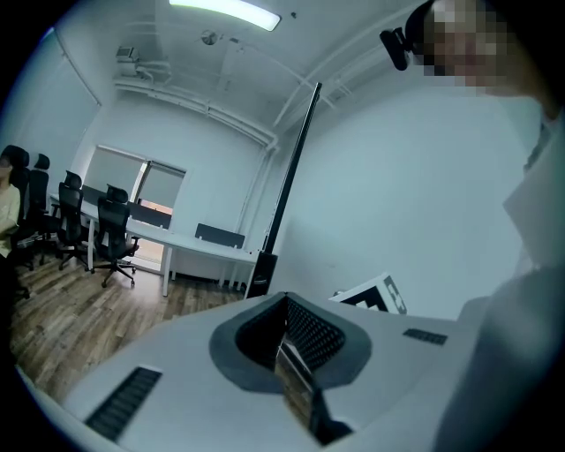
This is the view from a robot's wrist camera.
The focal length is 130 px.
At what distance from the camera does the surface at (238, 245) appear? Roughly 225.1 centimetres.
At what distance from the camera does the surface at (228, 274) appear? Roughly 225.4 centimetres.
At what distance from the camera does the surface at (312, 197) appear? Roughly 149.2 centimetres.
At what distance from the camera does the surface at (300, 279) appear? Roughly 129.4 centimetres.
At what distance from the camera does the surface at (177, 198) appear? Roughly 178.3 centimetres.
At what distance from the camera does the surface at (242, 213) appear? Roughly 230.9 centimetres.
